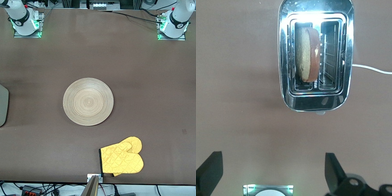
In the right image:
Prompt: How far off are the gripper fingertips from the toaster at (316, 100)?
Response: It measures 23.7 cm.

